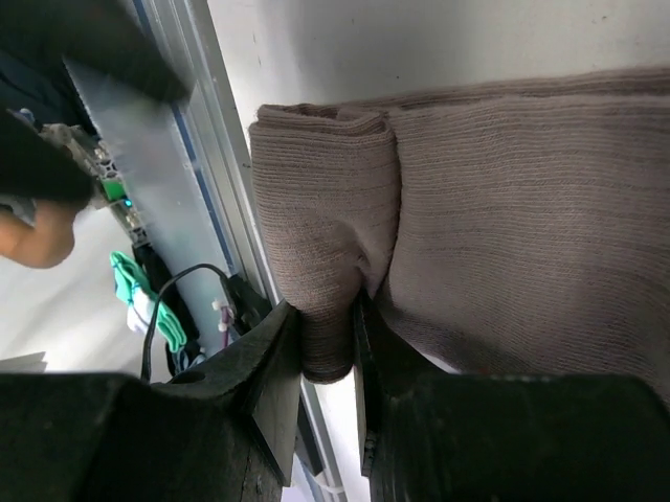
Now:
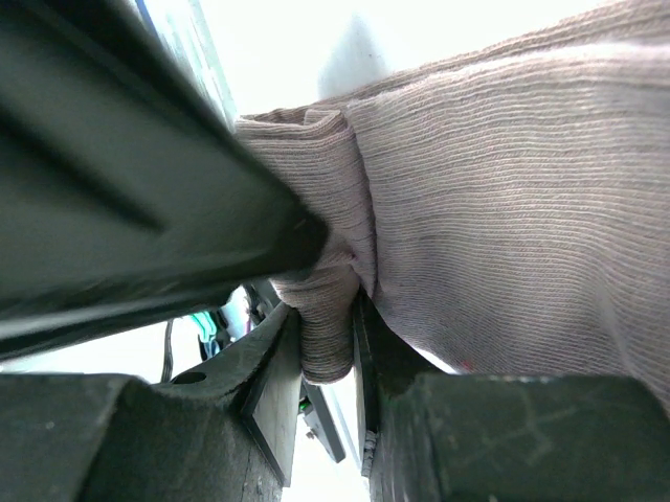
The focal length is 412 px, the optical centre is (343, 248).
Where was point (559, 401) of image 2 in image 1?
on the gripper
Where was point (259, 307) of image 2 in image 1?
[243, 317]
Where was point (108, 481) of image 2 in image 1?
on the gripper
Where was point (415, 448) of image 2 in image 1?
on the gripper
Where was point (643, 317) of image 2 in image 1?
out of view
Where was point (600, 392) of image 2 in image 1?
on the gripper
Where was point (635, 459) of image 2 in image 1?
on the gripper
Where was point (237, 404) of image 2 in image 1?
on the gripper
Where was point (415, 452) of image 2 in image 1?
on the gripper
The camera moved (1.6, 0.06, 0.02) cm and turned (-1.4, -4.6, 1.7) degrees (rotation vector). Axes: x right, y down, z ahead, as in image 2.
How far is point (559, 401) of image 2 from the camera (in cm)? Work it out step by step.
Same point in image 1: it moves with the camera, so can't triangulate
Depth by eye ≈ 3.2 cm
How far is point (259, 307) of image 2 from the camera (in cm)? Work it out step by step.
Same point in image 1: (243, 317)
Lens distortion: small
With the camera's turn undone = (243, 317) rotated by (1.4, 4.6, -1.7) degrees = (280, 308)
Disparity in x = 280 − 259 = 21 px
Pixels from centre = 280 − 343 = -63 px
Depth = (focal length × move right − pixels from centre × move ahead) ÷ disparity = (412 × 1.6 − (-63) × 0.02) ÷ 21 = (659.2 − (-1.26)) ÷ 21 = 660.46 ÷ 21 = 31.5 cm
